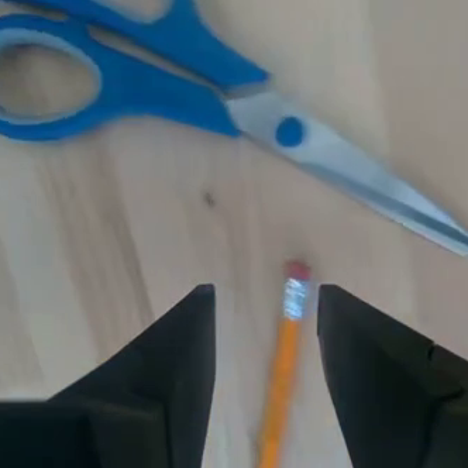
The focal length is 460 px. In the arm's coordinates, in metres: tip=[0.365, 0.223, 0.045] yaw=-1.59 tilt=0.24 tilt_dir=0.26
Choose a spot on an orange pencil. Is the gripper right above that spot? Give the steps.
Orange pencil: at (279, 385)
Going straight down, the gripper lands at: (276, 262)
Gap right in the image ≈ 0.002 m
Gap up in the image ≈ -0.045 m
Image right, in the arm's axes = (cos(yaw), sin(yaw)) = (cos(-1.59), sin(-1.59)) = (-0.019, -1.000)
Image up, in the arm's axes = (-sin(yaw), cos(yaw)) = (1.000, -0.019)
Move = gap right × image right + gap up × image up = 0.002 × (-0.019, -1.000) + (-0.045) × (1.000, -0.019) = (-0.045, -0.001) m
Target = tip + move = (0.365, 0.223) + (-0.045, -0.001) = (0.320, 0.222) m
Distance to move = √((-0.045)² + (-0.001)²) = 0.045 m
Lined up (within 0.02 m)? 0.045 ≥ 0.02, so no
